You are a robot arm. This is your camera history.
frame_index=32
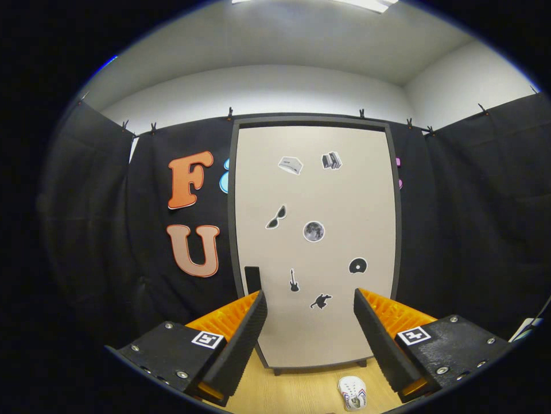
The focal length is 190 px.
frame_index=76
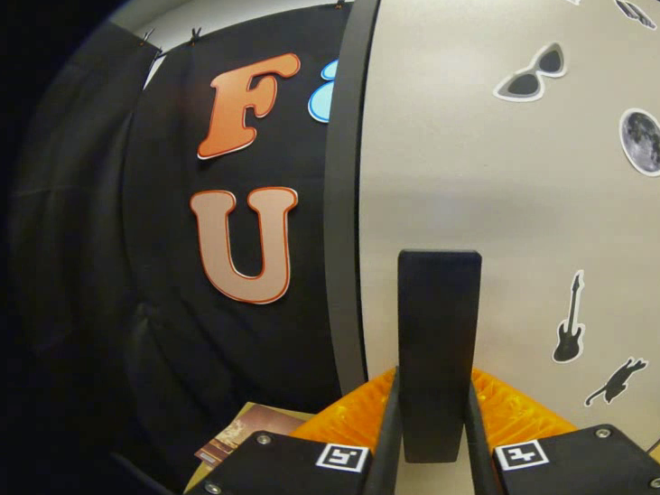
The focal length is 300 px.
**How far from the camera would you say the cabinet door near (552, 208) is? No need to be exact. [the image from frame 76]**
0.11 m.

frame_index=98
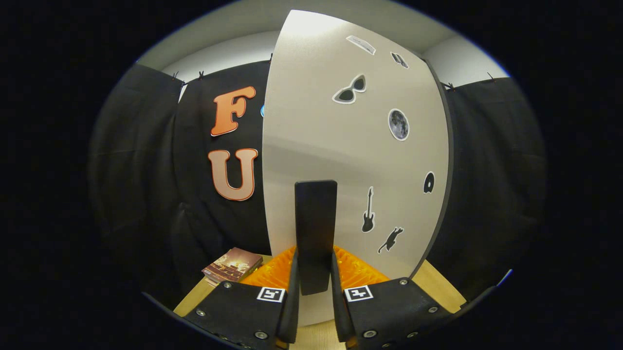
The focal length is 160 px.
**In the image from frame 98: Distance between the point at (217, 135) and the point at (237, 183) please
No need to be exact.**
0.32 m.

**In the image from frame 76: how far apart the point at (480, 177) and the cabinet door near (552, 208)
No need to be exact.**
0.04 m.

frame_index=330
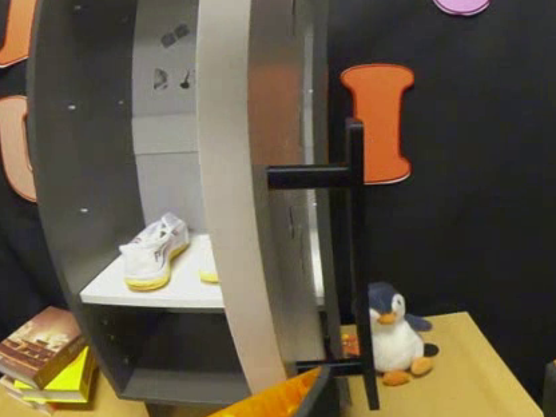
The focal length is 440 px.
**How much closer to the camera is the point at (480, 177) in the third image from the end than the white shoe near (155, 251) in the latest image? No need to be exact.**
0.48 m.

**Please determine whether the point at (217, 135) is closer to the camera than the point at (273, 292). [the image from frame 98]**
No.

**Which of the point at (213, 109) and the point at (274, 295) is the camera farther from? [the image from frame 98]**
The point at (213, 109).

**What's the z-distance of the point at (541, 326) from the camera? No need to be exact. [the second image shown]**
0.12 m.

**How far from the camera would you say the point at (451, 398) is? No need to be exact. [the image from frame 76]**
0.11 m.

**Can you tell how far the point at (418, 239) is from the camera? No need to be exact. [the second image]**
0.13 m.

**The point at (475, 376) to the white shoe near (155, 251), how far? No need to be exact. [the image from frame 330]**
0.64 m.

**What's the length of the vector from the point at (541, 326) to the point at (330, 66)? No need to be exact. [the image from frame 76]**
0.77 m.

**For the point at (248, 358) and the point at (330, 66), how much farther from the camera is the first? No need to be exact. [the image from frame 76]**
0.10 m.

